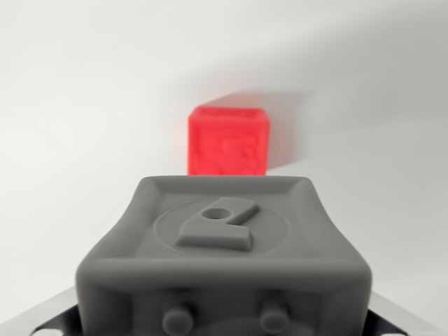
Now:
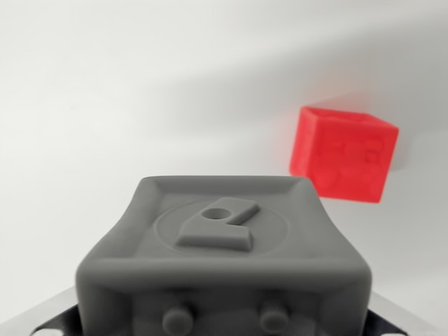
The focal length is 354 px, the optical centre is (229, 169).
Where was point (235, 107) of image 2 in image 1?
[132, 111]
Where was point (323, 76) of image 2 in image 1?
[212, 75]
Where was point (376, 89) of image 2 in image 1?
[266, 85]
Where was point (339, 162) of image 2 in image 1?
[219, 158]
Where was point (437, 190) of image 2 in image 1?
[342, 179]
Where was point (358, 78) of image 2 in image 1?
[247, 75]
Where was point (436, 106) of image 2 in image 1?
[328, 96]
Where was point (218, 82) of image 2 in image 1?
[111, 89]
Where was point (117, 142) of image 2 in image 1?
[23, 154]
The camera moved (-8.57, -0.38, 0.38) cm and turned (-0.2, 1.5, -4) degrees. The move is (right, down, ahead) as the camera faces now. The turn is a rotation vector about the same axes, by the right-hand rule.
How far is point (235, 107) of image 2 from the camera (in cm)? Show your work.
Match in image 1: (132, 111)
Lens distortion: small
With the camera's turn undone = (132, 111) rotated by (0.2, -1.5, 4) degrees = (126, 102)
Parallax in x = 126 − 235 = -109 px
Pixels from centre = 126 − 229 = -103 px
Depth = (focal length × move right − pixels from centre × move ahead) ÷ parallax = (354 × (-8.57) − (-103) × 0.38) ÷ (-109) = (-3033.78 − (-39.14)) ÷ (-109) = -2994.64 ÷ (-109) = 27.5 cm
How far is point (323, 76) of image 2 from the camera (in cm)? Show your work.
Match in image 1: (212, 75)
Lens distortion: small
With the camera's turn undone = (212, 75) rotated by (0.2, -1.5, 4) degrees = (209, 72)
Parallax in x = 209 − 323 = -114 px
Pixels from centre = 209 − 229 = -20 px
Depth = (focal length × move right − pixels from centre × move ahead) ÷ parallax = (354 × (-8.57) − (-20) × 0.38) ÷ (-114) = (-3033.78 − (-7.6)) ÷ (-114) = -3026.18 ÷ (-114) = 26.5 cm
